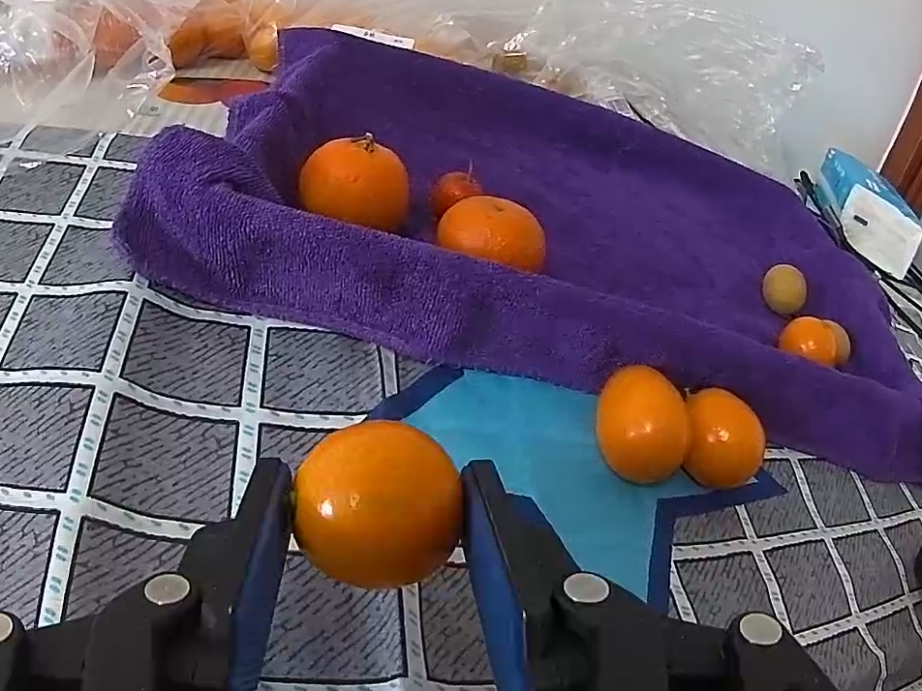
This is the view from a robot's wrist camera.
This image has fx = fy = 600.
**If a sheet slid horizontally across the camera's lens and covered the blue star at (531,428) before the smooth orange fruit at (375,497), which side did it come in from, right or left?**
Right

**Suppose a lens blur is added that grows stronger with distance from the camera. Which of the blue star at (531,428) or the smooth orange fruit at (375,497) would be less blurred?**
The smooth orange fruit

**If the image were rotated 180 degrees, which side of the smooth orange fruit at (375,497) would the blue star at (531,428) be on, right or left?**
Left

